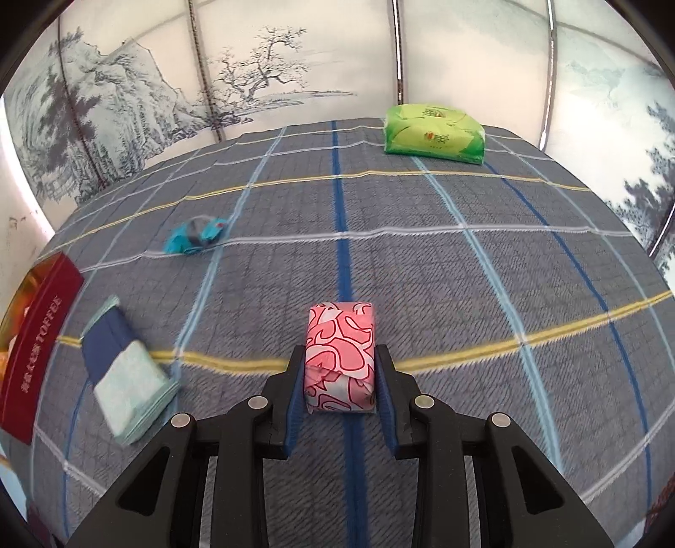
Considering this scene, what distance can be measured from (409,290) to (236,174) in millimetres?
290

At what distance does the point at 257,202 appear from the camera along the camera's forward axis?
0.249 m

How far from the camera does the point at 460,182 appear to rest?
24.8 centimetres

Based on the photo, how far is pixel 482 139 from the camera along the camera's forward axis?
0.841 ft

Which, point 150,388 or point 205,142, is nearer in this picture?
point 150,388

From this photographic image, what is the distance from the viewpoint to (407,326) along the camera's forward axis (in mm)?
140

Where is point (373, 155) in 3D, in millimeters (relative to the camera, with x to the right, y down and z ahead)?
(46, -171, 309)

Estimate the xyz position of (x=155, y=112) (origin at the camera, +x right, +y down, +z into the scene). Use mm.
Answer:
(-522, -493, 474)

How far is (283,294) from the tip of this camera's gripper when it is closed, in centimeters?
5.9

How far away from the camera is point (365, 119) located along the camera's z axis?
460 mm

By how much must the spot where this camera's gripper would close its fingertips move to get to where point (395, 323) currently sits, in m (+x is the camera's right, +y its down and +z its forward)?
(0.031, -0.015, 0.013)

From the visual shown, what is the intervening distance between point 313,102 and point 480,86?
17.72 inches

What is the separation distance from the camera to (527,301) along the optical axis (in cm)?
14.0

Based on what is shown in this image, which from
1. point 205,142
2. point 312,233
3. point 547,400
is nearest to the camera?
point 547,400

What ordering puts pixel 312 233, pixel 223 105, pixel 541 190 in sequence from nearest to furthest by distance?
pixel 312 233
pixel 541 190
pixel 223 105

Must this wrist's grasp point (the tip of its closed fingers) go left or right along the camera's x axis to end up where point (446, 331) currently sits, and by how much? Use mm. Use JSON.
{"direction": "right", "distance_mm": 59}

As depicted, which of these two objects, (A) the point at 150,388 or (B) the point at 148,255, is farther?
(B) the point at 148,255

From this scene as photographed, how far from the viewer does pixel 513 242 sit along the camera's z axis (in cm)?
17.9

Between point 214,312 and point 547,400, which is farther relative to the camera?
point 214,312

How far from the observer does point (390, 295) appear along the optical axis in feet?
0.511

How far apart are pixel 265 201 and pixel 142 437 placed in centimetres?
23.4

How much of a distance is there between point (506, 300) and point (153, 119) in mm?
876

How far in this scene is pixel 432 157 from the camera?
0.297 metres

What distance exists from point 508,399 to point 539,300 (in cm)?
7.9

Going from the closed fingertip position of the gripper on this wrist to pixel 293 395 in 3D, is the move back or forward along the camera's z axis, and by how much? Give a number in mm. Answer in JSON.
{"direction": "back", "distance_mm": 47}

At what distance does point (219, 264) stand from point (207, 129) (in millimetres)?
620

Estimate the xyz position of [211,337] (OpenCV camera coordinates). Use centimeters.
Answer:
(-7.9, 3.2, 14.6)
